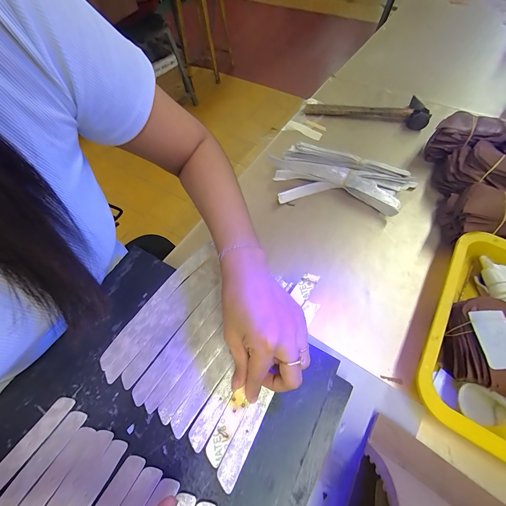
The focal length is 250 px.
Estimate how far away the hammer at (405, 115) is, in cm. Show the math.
Edges: (306, 102), (429, 121)
Real size across the line of sight ≈ 26.9 cm
Apparent size = √((429 − 306)² + (121 − 102)²) = 124 px
Depth = focal length × real size ÷ apparent size = 250 × 26.9 ÷ 124 = 54.2 cm
